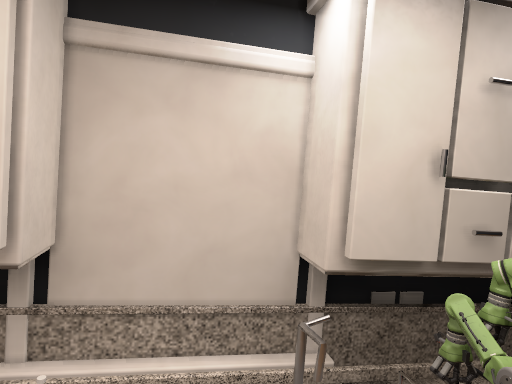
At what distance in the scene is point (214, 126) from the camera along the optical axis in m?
1.580

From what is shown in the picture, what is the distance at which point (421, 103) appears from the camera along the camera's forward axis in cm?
133.3

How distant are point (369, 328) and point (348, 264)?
0.602 meters

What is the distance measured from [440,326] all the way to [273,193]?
3.758 ft

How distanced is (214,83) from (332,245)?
84.4cm

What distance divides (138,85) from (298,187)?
2.703 ft

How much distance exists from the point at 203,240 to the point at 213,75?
28.40 inches

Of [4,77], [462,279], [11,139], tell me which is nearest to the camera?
[4,77]

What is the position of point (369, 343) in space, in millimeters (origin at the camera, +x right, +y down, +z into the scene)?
(566, 756, 1805)

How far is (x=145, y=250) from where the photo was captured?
5.100 ft

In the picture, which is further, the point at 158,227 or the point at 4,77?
the point at 158,227

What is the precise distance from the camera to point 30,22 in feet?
3.671

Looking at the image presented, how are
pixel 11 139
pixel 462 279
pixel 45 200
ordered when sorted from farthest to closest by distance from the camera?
pixel 462 279
pixel 45 200
pixel 11 139

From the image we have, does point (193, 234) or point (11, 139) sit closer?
point (11, 139)

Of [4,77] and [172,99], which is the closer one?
[4,77]

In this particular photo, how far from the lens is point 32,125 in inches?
46.29

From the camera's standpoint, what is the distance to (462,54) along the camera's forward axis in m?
1.369

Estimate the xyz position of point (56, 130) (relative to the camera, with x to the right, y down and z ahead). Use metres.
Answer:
(-0.776, -0.239, 1.407)

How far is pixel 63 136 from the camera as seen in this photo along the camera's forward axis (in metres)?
1.456

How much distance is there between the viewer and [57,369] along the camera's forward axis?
4.719 feet

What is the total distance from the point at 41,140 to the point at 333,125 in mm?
1055

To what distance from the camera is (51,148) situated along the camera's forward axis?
136.5 cm

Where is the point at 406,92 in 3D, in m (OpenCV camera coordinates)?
(0.548, -0.362, 1.317)
